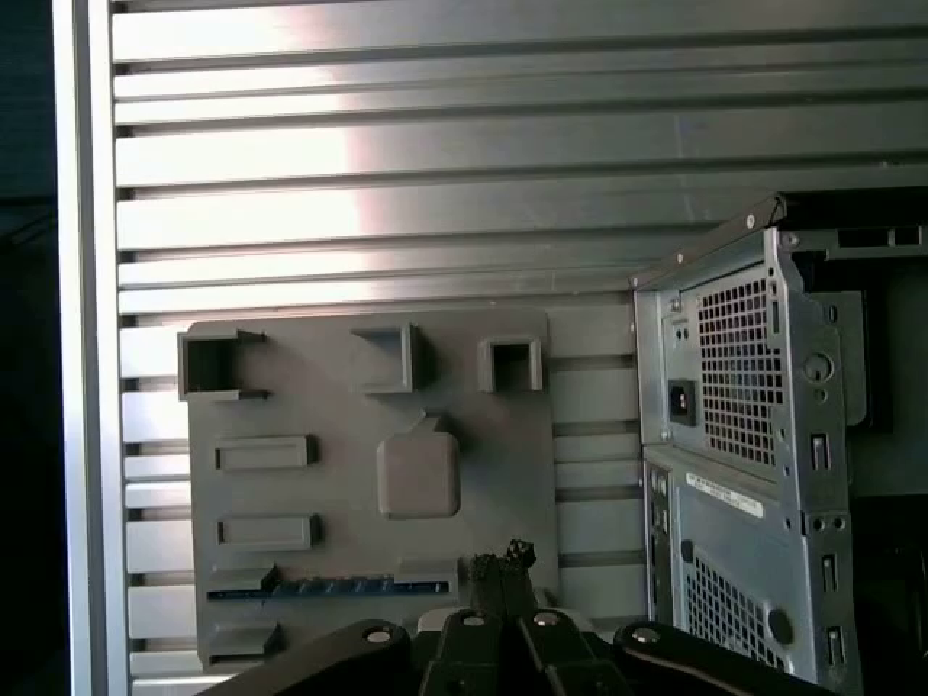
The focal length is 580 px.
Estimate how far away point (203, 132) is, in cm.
35.9
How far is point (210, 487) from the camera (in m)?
0.345
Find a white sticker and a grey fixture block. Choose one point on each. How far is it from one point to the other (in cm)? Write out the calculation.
White sticker: pixel (722, 493), depth ~ 23.3 cm
Grey fixture block: pixel (416, 460), depth ~ 20.6 cm
Difference in the image plane ~ 12.4 cm
Depth difference = 23.3 - 20.6 = 2.7 cm
Straight-line distance = sqrt(difference in the image plane**2 + depth difference**2) = sqrt(12.4**2 + 2.7**2) = 12.7 cm
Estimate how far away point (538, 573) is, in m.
0.343
